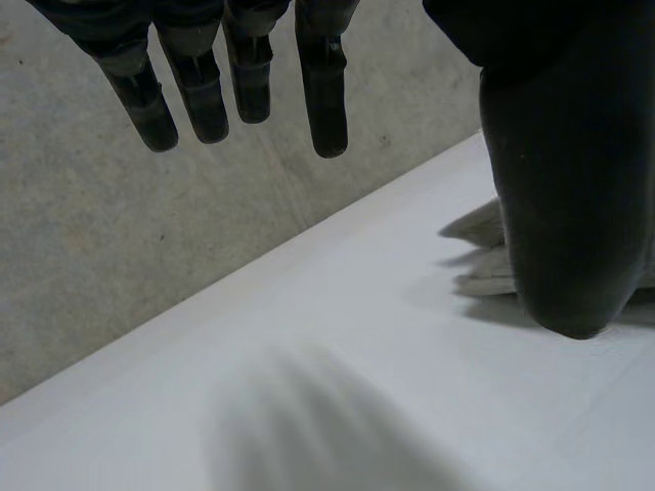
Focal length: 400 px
Of point (59, 451) and point (383, 146), the lower depth value goes to point (59, 451).
Between point (147, 274) and point (325, 327), the object deeper in the scene is point (147, 274).
A string stretched from point (32, 297) to point (325, 327) would measure 42.7 centimeters.
The distance between the lens and point (170, 169) is 58.9 centimeters.
Point (14, 337) sits 53.1 centimeters from the camera.
The depth of point (32, 297) is 53.4 centimeters.
